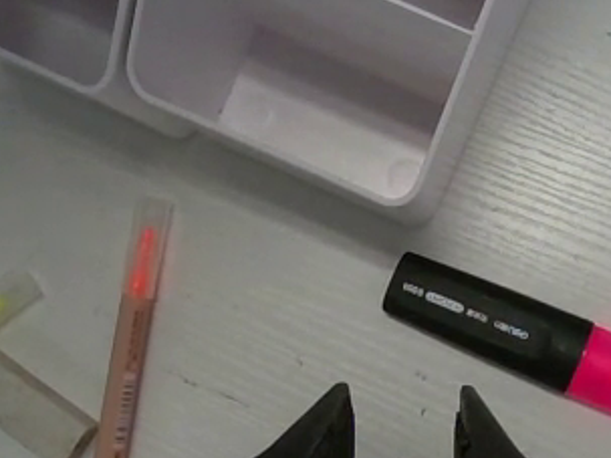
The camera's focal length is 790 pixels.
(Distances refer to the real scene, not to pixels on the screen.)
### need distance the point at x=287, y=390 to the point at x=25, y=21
17.6 centimetres.

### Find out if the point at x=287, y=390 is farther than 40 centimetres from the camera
No.

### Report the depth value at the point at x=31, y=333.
32.6 centimetres.

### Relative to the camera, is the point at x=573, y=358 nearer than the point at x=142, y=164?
Yes.

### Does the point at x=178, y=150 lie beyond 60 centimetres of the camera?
No.

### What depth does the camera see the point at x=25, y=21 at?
33.7 centimetres.

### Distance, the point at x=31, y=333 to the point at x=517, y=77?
21.2 centimetres.

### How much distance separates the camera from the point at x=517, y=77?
29.3 centimetres.

